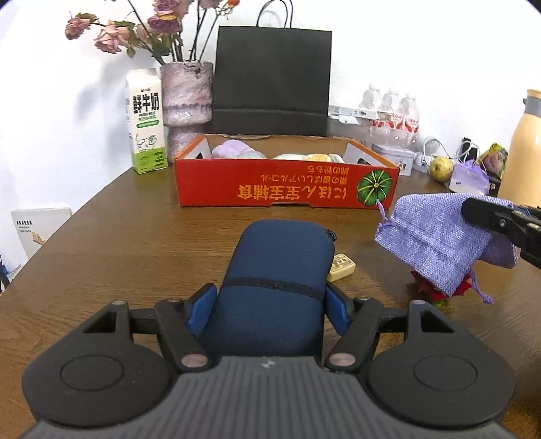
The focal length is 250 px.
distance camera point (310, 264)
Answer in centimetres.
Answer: About 14.7 cm
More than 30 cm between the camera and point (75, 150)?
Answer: Yes
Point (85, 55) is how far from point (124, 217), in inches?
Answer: About 24.1 in
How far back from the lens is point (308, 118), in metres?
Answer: About 0.517 m
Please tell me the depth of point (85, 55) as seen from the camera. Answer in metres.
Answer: About 0.463 m
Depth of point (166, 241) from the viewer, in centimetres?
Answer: About 27.4 cm
